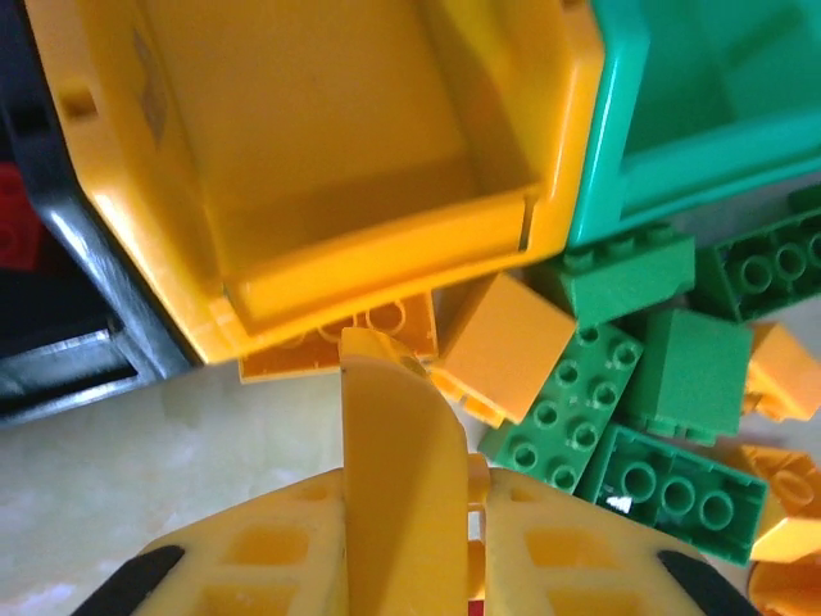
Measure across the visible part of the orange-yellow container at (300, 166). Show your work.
Physical size ≈ 12.5 cm
Edge pixels: (80, 180), (579, 180)
Size in pixels = 579 − 80 = 499 px
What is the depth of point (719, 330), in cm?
17.4
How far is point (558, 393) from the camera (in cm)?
17.4
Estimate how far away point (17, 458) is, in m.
0.17
